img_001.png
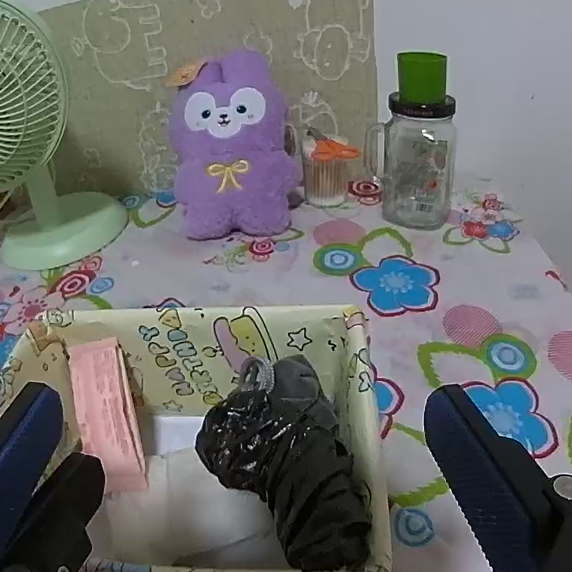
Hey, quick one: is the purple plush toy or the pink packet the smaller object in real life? the pink packet
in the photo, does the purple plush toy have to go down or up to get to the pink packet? down
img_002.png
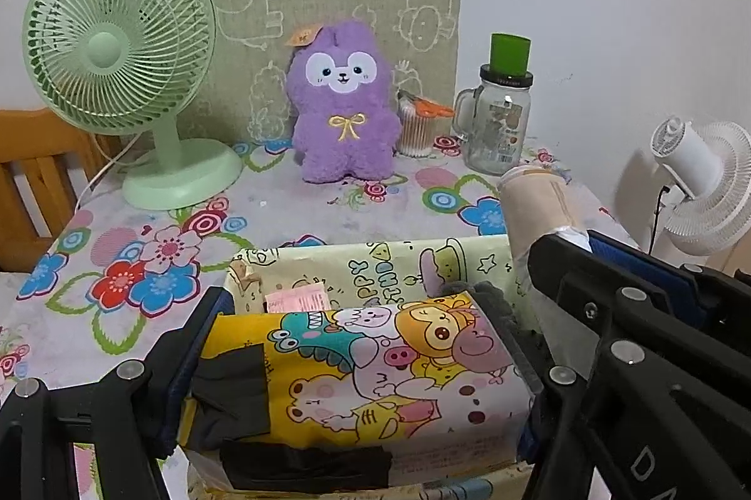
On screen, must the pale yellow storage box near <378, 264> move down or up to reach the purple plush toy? up
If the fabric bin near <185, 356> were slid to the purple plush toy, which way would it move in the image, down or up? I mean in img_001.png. up
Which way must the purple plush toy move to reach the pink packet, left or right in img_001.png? left
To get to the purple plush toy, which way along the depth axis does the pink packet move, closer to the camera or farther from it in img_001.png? farther
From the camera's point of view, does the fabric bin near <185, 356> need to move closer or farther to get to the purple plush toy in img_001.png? farther
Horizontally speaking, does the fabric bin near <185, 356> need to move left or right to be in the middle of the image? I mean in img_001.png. right
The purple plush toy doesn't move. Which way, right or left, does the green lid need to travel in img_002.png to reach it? left
